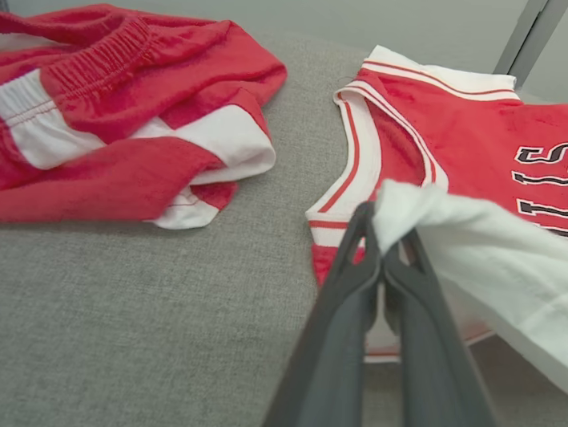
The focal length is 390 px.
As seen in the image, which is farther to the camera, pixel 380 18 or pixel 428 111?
pixel 380 18

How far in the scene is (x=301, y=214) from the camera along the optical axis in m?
0.22

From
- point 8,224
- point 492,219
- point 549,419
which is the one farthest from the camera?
point 8,224

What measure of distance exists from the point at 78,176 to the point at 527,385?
232 mm

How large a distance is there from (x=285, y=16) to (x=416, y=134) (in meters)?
0.57

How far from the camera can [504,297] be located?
4.17 inches

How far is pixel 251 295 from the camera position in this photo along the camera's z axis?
189mm

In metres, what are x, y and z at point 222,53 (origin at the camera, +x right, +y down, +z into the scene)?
(-0.042, -0.111, 0.281)

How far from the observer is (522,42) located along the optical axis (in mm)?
676

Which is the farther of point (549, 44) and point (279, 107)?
point (549, 44)

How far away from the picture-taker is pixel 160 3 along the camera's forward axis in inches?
30.06

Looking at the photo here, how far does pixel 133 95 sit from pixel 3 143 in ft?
0.20

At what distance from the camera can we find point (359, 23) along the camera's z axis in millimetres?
719

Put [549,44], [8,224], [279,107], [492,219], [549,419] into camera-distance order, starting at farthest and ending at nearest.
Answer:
1. [549,44]
2. [279,107]
3. [8,224]
4. [549,419]
5. [492,219]

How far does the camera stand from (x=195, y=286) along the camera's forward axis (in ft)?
0.62

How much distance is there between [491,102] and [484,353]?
25.2cm

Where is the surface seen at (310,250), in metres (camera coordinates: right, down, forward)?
(0.014, 0.019, 0.207)

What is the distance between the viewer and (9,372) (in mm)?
165

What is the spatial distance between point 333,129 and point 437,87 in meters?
0.12

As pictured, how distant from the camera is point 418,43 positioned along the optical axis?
724 millimetres

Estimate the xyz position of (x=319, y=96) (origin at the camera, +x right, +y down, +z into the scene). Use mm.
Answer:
(28, -93, 312)

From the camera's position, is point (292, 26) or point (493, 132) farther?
point (292, 26)

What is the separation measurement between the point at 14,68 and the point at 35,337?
0.15 m
